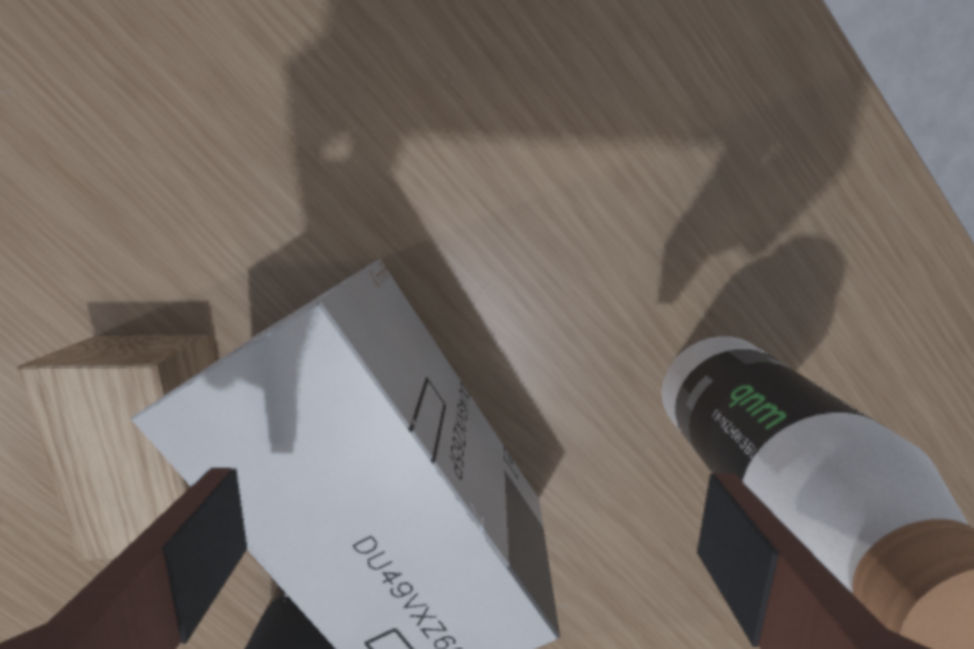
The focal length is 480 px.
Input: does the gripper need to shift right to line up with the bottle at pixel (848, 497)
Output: yes
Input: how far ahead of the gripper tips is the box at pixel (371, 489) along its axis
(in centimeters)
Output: 2.4
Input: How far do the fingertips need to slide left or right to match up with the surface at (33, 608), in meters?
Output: 0.224 to the left
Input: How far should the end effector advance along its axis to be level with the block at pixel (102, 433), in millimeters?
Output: 61
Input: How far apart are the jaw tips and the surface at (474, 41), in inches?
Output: 6.0
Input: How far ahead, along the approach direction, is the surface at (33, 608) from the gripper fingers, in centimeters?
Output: 10.0
